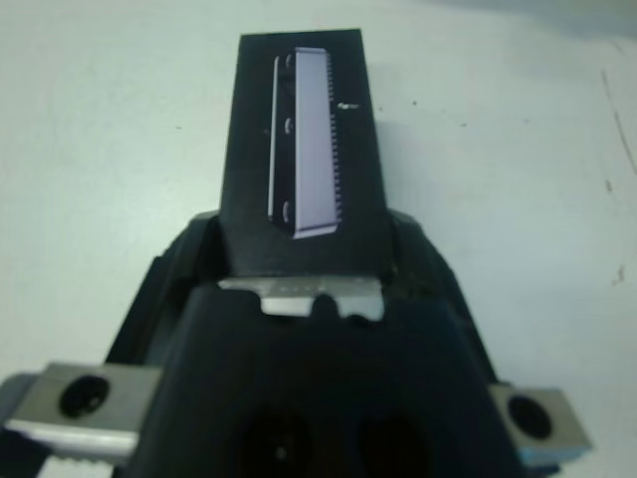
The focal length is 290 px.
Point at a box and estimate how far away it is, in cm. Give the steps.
Position in the image: (304, 211)
Edges: (227, 153), (378, 152)
Size in pixels = √((378 - 227)² + (153 - 152)²) = 151 px
True size ≈ 5.5 cm
Depth = focal length × true size / size in pixels = 290 × 5.5 / 151 = 10.6 cm
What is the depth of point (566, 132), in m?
0.171
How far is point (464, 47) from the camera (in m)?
0.188
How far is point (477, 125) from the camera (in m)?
0.176
